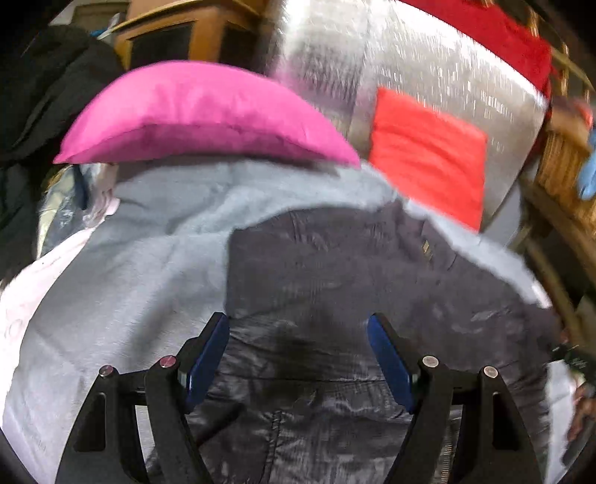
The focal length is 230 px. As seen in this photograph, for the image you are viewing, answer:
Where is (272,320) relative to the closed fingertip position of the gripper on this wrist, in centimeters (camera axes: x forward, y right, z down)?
(5.3, -2.0, 1.9)

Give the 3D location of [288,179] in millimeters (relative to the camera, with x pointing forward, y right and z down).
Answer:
(354, -15, -122)

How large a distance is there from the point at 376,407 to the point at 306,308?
10.5 cm

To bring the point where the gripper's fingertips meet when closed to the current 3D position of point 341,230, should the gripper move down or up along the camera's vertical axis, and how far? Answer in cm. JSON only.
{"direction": "up", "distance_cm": 6.9}

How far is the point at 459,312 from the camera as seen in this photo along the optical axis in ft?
0.76

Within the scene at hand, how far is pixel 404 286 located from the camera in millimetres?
257

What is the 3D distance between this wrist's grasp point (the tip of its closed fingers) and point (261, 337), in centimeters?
5.8

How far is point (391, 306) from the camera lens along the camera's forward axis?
219 mm

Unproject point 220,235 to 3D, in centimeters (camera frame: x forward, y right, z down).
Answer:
(30.0, -10.6, -2.8)

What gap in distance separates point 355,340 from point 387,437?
90 mm

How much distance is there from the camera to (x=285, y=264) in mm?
237

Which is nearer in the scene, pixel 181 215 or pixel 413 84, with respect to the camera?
pixel 181 215

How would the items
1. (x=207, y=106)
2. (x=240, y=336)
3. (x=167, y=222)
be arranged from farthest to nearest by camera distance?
(x=167, y=222) > (x=207, y=106) > (x=240, y=336)

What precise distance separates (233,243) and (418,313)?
0.22 meters

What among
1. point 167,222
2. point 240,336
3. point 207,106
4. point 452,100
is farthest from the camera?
point 452,100

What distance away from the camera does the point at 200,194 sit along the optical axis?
1.105 feet

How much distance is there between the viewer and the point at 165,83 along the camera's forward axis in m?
0.21

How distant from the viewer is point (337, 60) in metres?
0.53

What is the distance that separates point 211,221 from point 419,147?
59.5 centimetres

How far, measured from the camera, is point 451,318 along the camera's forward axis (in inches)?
8.74

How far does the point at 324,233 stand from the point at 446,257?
0.21m

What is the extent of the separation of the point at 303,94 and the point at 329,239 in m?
0.63

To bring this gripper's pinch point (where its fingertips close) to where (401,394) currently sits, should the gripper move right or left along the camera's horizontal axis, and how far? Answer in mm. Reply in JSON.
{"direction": "right", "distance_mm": 39}

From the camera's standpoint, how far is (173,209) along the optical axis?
0.32 meters

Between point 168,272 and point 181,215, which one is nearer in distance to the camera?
point 168,272

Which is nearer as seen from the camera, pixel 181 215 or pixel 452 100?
pixel 181 215

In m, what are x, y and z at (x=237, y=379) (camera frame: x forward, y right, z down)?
(0.155, -0.046, 0.097)
